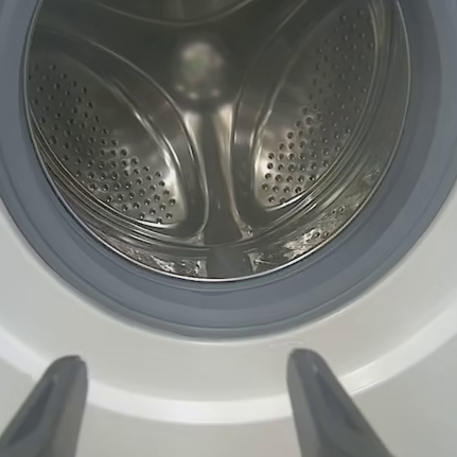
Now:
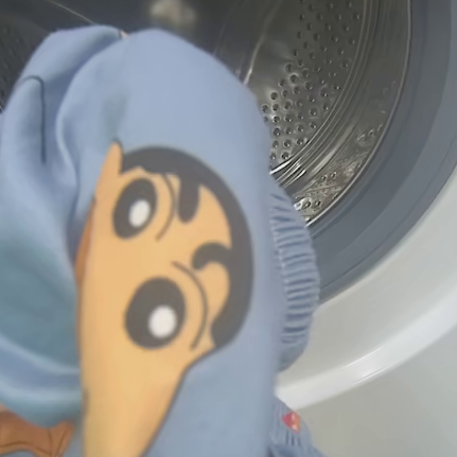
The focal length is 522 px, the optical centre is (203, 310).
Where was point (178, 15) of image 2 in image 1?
[207, 60]
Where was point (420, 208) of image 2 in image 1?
[413, 236]
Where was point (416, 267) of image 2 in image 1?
[409, 289]
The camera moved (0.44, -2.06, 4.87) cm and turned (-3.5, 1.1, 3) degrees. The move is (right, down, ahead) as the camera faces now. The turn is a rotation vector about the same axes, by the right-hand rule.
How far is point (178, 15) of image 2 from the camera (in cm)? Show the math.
Match in image 1: (207, 60)
Lens distortion: small
Corrected for the turn = (207, 60) rotated by (3.5, -1.1, -3) degrees = (183, 20)
Disparity in x = 183 - 178 = 5 px, too small to triangulate
Estimated depth ≈ 29.4 cm
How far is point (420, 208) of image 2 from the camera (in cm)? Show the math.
Match in image 1: (413, 236)
Lens distortion: small
Corrected for the turn = (413, 236) rotated by (3.5, -1.1, -3) degrees = (399, 193)
Disparity in x = 399 - 420 = -21 px
Pixels from centre = 399 - 203 = 196 px
Depth = (focal length × move right - pixels from centre × move ahead) / disparity = (522 × 0.44 - 196 × 4.87) / (-21) = (229.68 - 954.52) / (-21) = -724.84 / (-21) = 34.5 cm
